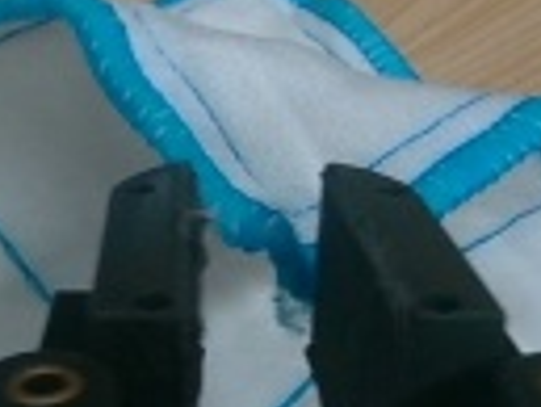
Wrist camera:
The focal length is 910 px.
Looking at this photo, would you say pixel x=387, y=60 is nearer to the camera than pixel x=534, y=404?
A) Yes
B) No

B)

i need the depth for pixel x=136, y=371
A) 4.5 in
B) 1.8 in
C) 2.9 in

C)

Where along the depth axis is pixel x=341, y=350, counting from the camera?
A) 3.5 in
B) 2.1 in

A)

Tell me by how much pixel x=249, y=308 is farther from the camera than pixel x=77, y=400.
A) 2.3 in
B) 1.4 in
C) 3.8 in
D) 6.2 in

C)

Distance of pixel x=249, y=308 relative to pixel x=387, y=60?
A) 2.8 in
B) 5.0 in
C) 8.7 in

A)

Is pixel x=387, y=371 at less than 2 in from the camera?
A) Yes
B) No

B)

